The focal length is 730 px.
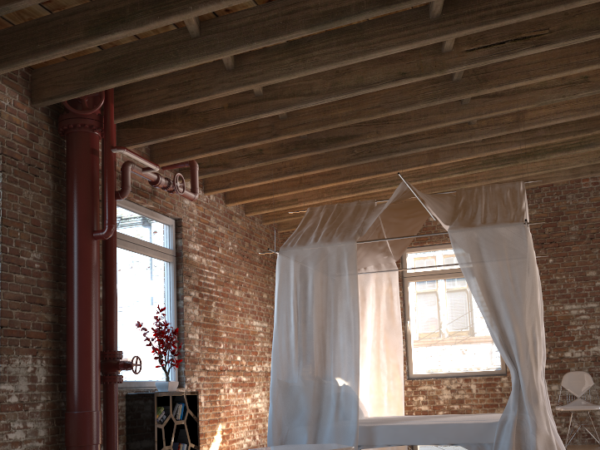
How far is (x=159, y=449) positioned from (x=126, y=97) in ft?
10.0

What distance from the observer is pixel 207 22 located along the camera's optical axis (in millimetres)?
5377

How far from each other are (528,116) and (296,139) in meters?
2.30

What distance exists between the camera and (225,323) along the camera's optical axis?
8.61 m

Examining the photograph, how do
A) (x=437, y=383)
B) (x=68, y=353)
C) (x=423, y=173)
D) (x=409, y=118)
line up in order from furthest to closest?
(x=437, y=383)
(x=423, y=173)
(x=409, y=118)
(x=68, y=353)

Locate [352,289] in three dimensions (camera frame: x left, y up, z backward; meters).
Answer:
(-0.47, -0.57, -6.47)

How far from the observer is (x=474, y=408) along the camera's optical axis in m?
9.30

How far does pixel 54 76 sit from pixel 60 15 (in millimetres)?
779

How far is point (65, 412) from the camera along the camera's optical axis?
18.0 feet

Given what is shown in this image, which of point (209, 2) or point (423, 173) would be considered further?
point (423, 173)

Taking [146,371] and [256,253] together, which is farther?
[256,253]

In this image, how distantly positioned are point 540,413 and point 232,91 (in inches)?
140

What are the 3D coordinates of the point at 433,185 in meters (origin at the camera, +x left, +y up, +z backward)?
(-1.69, 0.50, -9.41)

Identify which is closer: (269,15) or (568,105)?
(269,15)

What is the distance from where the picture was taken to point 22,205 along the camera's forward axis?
18.1 feet

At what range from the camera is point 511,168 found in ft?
30.0

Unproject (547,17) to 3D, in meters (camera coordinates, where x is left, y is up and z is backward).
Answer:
(-1.86, 1.56, -5.76)

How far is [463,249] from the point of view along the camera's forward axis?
6246 mm

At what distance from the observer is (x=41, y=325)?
5517mm

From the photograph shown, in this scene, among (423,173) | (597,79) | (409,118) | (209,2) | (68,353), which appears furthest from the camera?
(423,173)

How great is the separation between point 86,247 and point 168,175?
2.14 meters

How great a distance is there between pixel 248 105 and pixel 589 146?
409 cm

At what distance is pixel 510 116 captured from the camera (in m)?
7.49
